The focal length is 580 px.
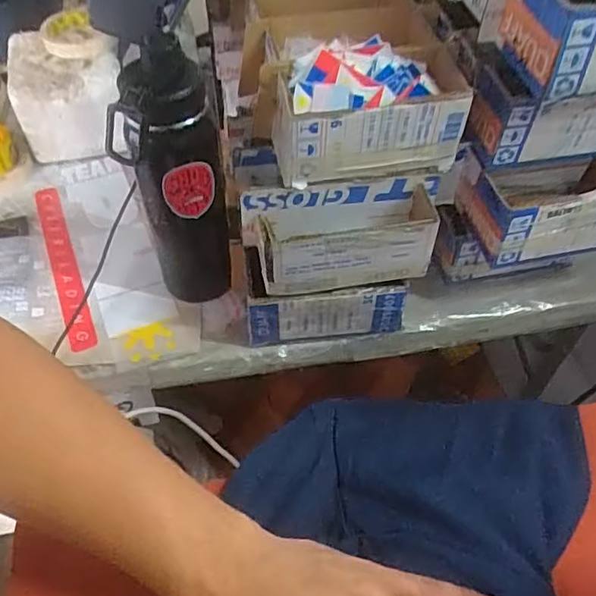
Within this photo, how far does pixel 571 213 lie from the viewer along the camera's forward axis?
52.3 cm

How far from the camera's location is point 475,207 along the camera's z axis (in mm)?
544

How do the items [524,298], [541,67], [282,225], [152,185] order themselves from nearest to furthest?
1. [541,67]
2. [152,185]
3. [282,225]
4. [524,298]

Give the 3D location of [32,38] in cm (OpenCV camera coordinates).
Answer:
(-33.7, -33.1, 73.8)

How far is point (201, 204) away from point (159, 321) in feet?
0.50

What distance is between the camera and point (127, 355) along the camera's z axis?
585mm

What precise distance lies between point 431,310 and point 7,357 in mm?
440

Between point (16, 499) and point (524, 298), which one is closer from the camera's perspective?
point (16, 499)

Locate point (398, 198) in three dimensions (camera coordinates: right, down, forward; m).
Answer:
(0.094, -0.093, 0.540)

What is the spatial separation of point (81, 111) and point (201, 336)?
0.34m

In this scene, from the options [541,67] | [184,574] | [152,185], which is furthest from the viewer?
[152,185]

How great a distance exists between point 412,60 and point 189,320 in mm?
338

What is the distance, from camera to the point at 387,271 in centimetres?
53.2

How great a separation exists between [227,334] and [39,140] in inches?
15.50

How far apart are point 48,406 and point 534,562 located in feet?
0.92

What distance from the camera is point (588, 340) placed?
81.2cm

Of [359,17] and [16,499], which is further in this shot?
[359,17]

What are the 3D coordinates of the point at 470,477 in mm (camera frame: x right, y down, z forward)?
(104, 108, 350)

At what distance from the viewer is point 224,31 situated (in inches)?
27.70

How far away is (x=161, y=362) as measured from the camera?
1.923ft

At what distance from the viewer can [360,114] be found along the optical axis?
0.45m

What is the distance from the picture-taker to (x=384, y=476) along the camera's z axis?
35.6 centimetres

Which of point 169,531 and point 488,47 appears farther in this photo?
point 488,47
